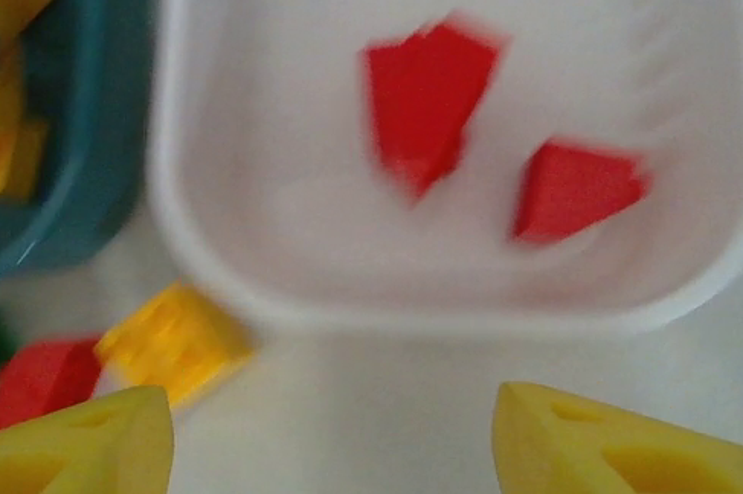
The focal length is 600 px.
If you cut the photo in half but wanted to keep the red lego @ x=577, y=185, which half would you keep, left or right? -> Right.
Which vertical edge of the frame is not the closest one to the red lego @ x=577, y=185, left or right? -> Left.
